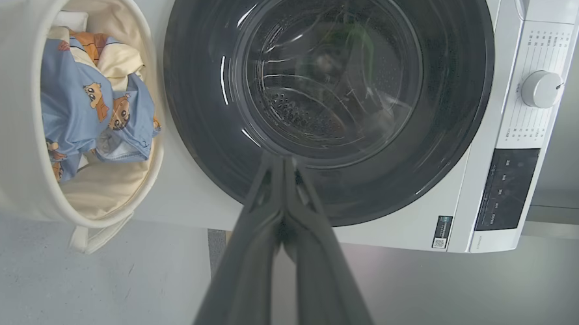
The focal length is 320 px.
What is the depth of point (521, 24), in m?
0.442
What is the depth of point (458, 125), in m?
0.467
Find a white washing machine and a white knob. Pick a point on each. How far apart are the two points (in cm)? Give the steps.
White washing machine: pixel (363, 24), depth ≈ 49.0 cm
White knob: pixel (543, 84), depth ≈ 45.1 cm
Difference across the image ≈ 27.1 cm
Depth difference = 49.0 − 45.1 = 3.9 cm
Distance = √(difference across the image² + depth difference²) = √(27.1² + 3.9²) = 27.4 cm
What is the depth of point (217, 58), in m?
0.495
